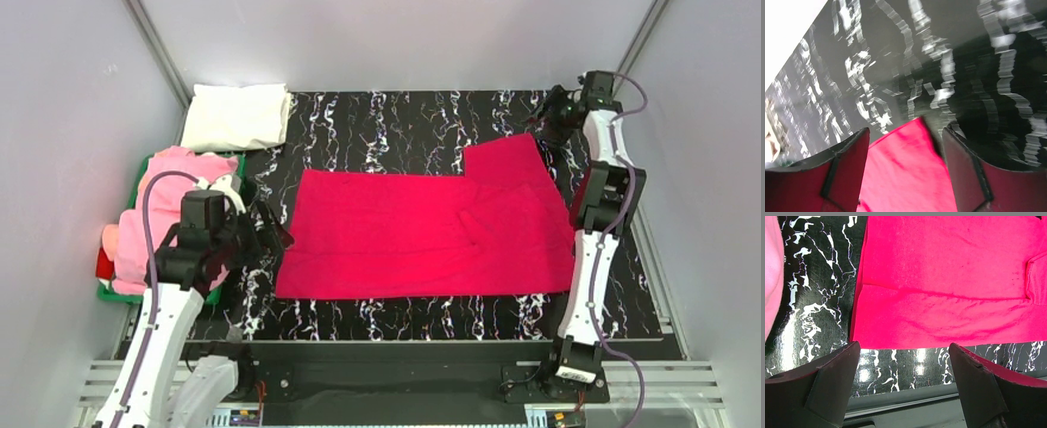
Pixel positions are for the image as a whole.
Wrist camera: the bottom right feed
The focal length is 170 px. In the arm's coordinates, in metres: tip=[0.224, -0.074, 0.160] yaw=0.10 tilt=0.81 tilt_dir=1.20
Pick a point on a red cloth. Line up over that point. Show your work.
Red cloth: at (941, 282)
Spot straight below the gripper: (867, 322)
Gap right in the picture ≈ 0.146 m
Gap up in the picture ≈ 0.069 m
Picture right, in the arm's axes = (cos(yaw), sin(yaw)) = (cos(0.10), sin(0.10)) = (0.995, 0.100)
Picture up, in the arm's axes = (-sin(yaw), cos(yaw)) = (-0.100, 0.995)
Move = gap right × picture right + gap up × picture up = 0.146 × (0.995, 0.100) + 0.069 × (-0.100, 0.995) = (0.138, 0.083) m
Goal = tip + move = (0.224, -0.074) + (0.138, 0.083) = (0.362, 0.009) m
Length of the move = √(0.138² + 0.083²) = 0.161 m
Lined up before moving (within 0.02 m)? 0.161 ≥ 0.02, so no
